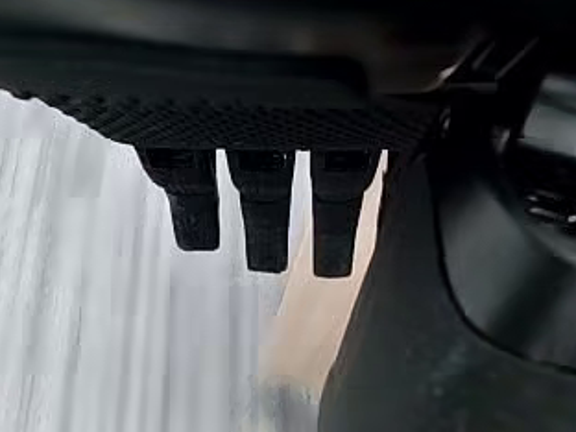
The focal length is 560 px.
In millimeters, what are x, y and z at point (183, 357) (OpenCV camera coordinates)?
(-119, 163, 638)

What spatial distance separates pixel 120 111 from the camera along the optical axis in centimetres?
7.5

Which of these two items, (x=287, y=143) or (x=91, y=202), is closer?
(x=287, y=143)

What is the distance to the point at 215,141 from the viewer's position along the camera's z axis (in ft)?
0.284

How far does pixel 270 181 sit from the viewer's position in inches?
5.00

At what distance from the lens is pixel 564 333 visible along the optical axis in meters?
0.056

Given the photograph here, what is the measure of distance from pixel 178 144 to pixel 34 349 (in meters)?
0.624

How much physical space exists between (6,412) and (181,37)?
648 mm

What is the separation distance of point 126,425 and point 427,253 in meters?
0.605

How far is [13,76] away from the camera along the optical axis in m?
0.064

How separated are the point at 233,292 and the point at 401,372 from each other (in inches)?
24.50

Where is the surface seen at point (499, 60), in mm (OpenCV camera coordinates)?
(22, -16, 59)

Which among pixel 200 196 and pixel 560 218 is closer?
pixel 560 218

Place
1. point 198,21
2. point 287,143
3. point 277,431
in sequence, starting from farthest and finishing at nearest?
point 277,431 > point 287,143 > point 198,21

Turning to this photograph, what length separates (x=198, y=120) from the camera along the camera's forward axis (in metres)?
0.079

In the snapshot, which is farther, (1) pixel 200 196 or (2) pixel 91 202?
(2) pixel 91 202

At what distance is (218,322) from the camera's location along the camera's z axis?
66.1 centimetres

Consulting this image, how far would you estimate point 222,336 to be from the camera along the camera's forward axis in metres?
0.653

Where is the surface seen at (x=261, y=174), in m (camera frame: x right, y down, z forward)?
(-0.006, -0.009, 0.123)

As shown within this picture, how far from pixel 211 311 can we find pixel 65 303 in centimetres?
16.8

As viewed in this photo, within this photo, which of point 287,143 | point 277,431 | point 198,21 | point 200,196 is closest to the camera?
point 198,21

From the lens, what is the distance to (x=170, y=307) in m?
0.666
